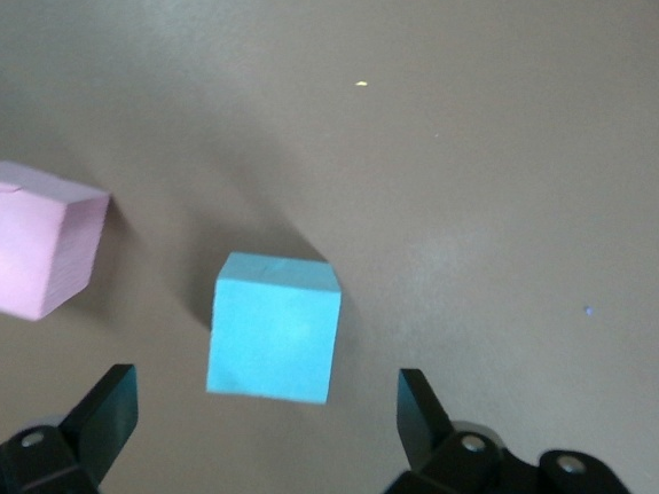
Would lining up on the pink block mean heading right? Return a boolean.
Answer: false
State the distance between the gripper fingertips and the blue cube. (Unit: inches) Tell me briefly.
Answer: The blue cube is located 2.2 inches from the end effector's fingertips.
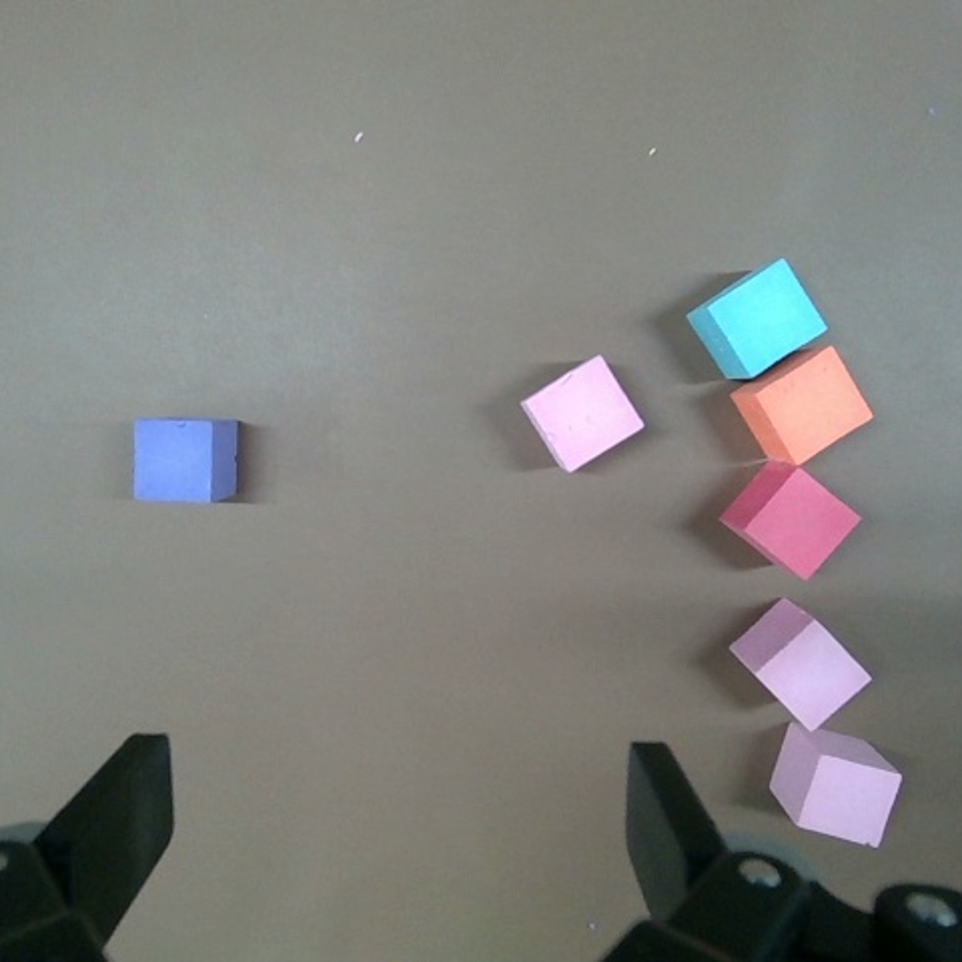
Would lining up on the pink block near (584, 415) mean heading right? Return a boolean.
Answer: true
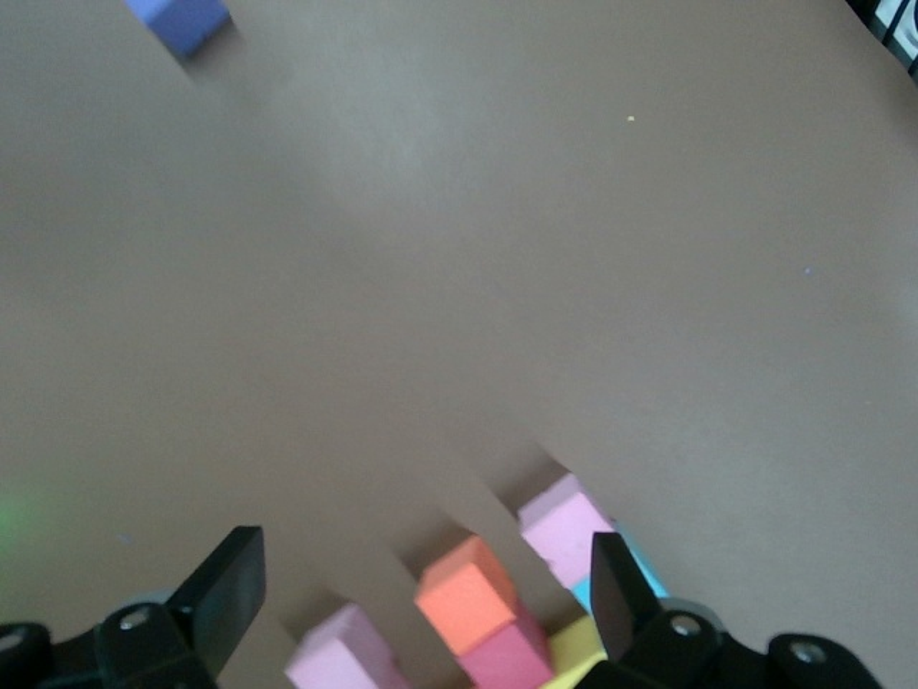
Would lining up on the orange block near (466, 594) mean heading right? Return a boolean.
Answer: true
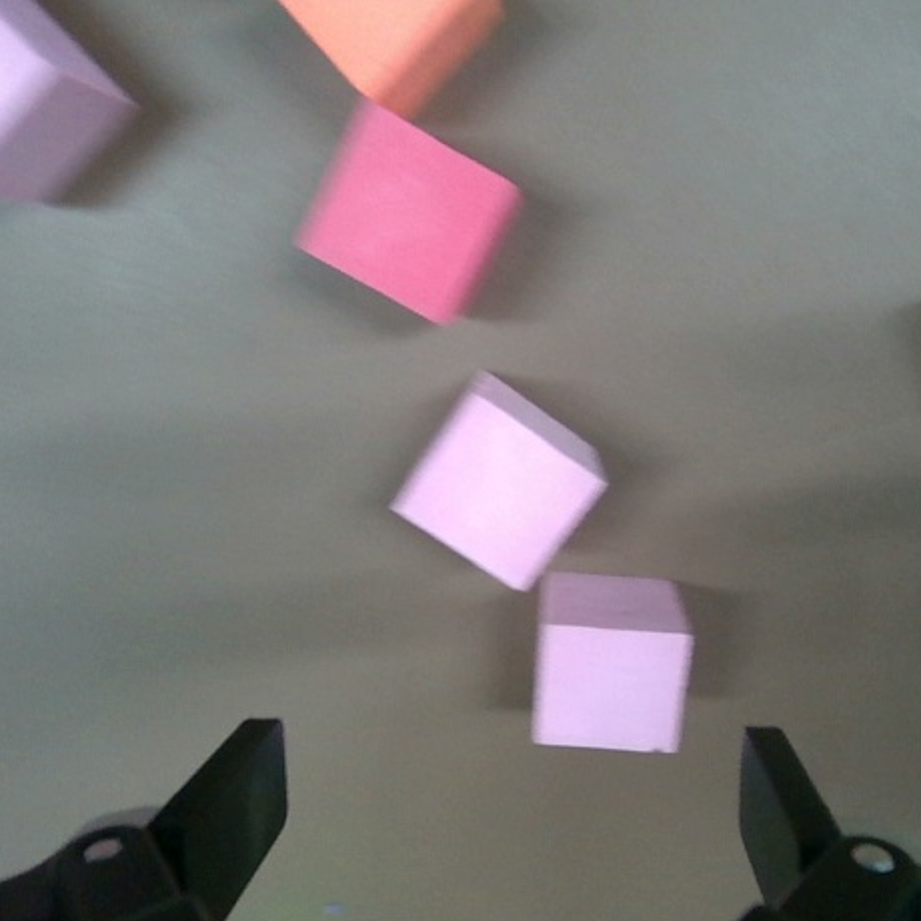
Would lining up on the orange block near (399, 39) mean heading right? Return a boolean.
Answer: false
